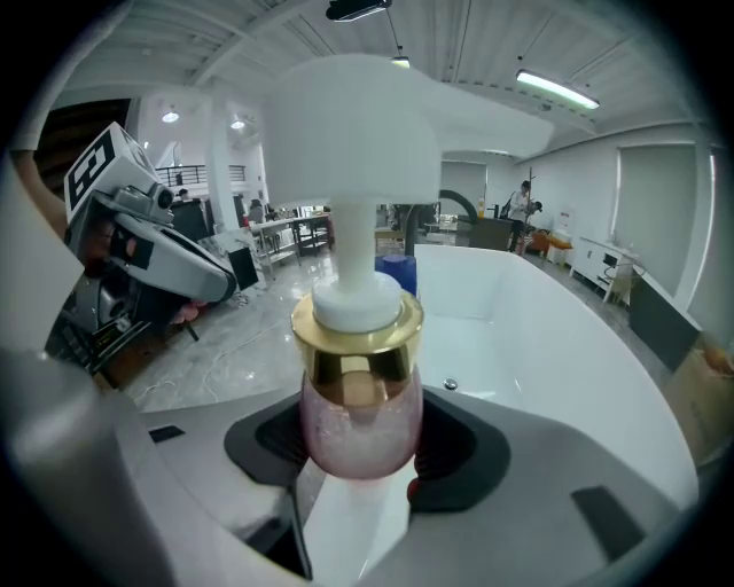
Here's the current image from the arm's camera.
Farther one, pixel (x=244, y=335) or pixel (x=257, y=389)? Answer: Pixel (x=244, y=335)
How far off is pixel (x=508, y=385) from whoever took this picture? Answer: 0.62 m
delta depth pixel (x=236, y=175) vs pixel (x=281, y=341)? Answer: 4.02 m
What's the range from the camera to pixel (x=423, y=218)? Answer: 4.01 m
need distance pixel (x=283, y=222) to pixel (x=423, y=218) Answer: 3.25 m
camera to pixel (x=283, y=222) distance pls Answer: 2.34 m
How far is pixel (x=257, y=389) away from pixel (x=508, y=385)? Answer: 1.33 m
